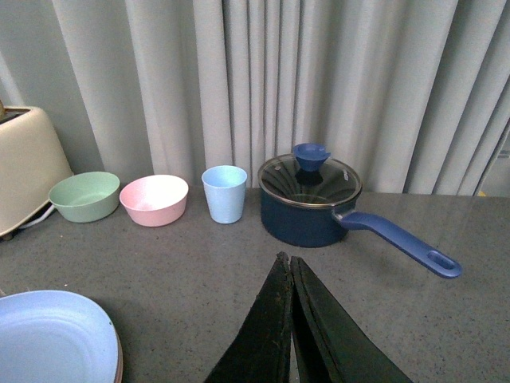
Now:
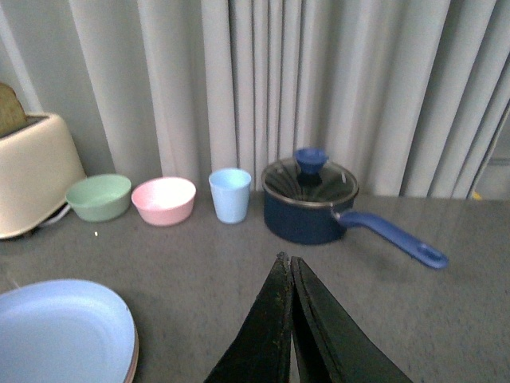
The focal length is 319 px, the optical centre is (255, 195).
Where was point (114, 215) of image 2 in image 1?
[101, 216]
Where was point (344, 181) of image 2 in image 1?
[346, 179]
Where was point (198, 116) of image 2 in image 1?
[190, 109]
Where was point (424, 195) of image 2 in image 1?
[429, 192]
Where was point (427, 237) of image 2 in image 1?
[433, 238]
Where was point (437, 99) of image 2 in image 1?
[444, 91]
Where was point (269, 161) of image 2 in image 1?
[266, 157]
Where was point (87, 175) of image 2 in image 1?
[73, 172]
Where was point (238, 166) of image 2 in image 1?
[233, 162]
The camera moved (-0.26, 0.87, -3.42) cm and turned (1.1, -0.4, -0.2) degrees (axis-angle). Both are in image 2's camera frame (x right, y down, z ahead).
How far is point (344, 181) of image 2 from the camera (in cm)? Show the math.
Same point in image 1: (346, 179)
Lens distortion: small
Without the rotation = (346, 179) rotated by (-1.1, 0.4, 0.2) degrees = (348, 185)
Parallax in x = 348 - 344 = 4 px, too small to triangulate
Depth by eye ≈ 54.5 cm
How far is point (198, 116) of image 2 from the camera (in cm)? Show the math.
Same point in image 1: (190, 109)
Lens distortion: small
Without the rotation = (190, 109) rotated by (-1.1, 0.4, 0.2) degrees = (193, 115)
Parallax in x = 193 - 198 = -5 px, too small to triangulate
Depth by eye ≈ 63.7 cm
